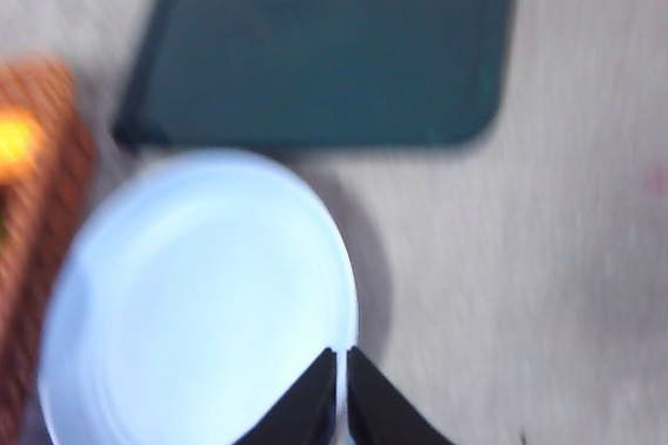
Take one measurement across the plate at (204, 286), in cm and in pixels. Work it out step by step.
Actual size ≈ 19.5 cm
Opposite edges: (46, 424), (318, 199)
Size in the image = √((318 - 46)² + (424 - 199)²) = 353 px
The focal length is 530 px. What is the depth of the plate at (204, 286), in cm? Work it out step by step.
Distance from the camera = focal length · actual size / size in the image = 530 · 19.5 / 353 = 29.3 cm
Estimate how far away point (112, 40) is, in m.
0.418
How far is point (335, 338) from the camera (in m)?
0.274
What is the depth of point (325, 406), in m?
0.092
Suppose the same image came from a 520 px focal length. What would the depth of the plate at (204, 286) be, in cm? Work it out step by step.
Distance from the camera = focal length · actual size / size in the image = 520 · 19.5 / 353 = 28.7 cm
